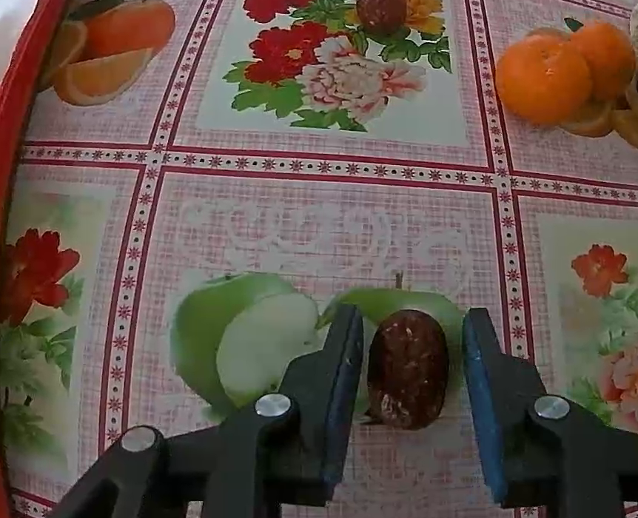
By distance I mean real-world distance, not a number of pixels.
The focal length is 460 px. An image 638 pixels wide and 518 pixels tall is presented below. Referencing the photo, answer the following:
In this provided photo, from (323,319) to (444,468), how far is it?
0.183 feet

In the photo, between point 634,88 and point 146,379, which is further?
point 634,88

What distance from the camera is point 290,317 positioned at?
0.13 meters

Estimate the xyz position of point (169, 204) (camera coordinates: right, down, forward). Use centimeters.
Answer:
(-5.0, -1.6, 14.4)

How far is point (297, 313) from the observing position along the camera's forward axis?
0.437 feet

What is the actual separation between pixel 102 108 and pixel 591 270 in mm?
191

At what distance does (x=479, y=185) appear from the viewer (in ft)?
0.48

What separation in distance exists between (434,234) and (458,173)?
0.03 meters

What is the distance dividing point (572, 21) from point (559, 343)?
6.46 inches

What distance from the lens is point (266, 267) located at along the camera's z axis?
13.8 centimetres

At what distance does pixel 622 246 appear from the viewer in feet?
0.46

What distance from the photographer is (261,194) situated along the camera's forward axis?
5.73 inches

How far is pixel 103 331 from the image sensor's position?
13.0cm

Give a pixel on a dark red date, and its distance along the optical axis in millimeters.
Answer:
(407, 379), 114 millimeters

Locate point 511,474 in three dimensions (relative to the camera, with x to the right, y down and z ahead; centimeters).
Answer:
(3.0, 3.7, 6.6)

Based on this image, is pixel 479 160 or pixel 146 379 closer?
pixel 146 379

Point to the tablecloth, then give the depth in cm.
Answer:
(343, 206), 14.5 cm

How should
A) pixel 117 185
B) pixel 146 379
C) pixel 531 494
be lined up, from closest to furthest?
pixel 531 494
pixel 146 379
pixel 117 185

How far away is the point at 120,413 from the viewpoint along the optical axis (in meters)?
0.12
